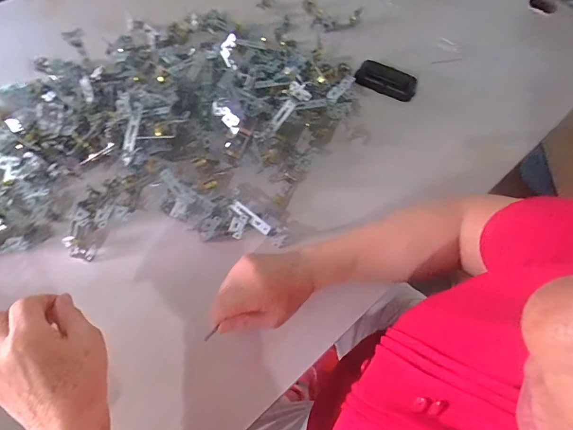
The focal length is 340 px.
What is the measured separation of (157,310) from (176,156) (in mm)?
235

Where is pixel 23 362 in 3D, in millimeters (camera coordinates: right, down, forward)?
(-207, 116, 269)

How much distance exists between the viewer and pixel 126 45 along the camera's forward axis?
2.089 feet

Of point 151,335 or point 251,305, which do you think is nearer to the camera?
point 251,305

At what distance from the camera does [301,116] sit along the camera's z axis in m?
0.544

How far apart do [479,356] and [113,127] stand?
1.663 ft

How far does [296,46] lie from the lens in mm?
643

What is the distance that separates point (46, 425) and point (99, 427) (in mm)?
38

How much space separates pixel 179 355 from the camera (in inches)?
17.18

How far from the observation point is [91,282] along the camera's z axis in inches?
17.57

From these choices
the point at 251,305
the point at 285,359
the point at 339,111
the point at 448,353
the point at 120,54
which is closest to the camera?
the point at 448,353

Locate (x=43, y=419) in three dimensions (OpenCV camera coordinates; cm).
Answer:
(-19.1, 16.1, 26.9)

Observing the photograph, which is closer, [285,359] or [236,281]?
[236,281]

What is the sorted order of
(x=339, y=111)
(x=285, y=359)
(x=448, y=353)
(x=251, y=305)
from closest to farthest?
1. (x=448, y=353)
2. (x=251, y=305)
3. (x=285, y=359)
4. (x=339, y=111)

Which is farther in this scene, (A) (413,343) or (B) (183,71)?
(B) (183,71)

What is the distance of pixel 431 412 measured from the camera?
24.2 cm

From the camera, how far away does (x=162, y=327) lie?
1.440 feet

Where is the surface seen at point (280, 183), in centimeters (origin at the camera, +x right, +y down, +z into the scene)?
(-0.9, -4.7, 52.0)

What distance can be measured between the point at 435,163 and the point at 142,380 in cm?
53.2

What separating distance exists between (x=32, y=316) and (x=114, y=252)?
0.182m

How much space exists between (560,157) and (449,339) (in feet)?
4.234

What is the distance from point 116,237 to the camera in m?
0.477

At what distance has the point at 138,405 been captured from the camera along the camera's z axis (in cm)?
39.8
